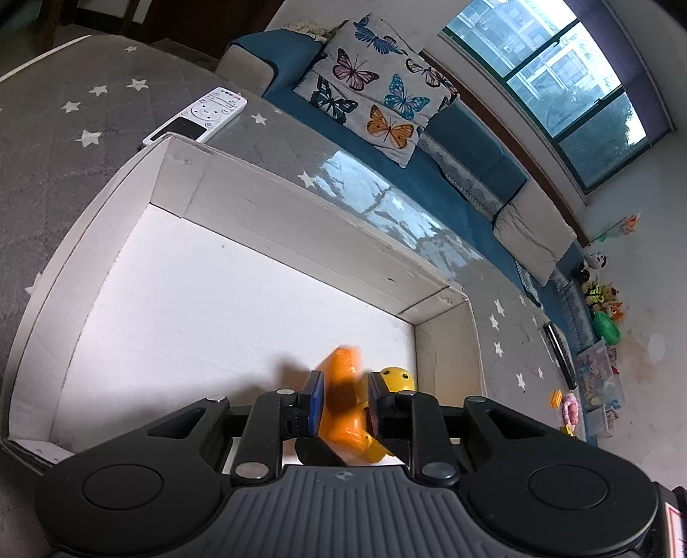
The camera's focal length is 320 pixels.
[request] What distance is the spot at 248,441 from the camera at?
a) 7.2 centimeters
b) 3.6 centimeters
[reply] a
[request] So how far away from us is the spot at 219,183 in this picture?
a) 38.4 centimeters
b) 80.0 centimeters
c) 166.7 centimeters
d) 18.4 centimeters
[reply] d
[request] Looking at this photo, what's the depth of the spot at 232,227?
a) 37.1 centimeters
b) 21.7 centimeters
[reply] b
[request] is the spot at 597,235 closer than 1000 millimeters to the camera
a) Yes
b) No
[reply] b
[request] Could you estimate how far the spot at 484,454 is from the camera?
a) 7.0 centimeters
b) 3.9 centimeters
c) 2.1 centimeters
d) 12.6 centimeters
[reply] a
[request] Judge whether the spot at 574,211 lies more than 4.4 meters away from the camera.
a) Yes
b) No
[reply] b
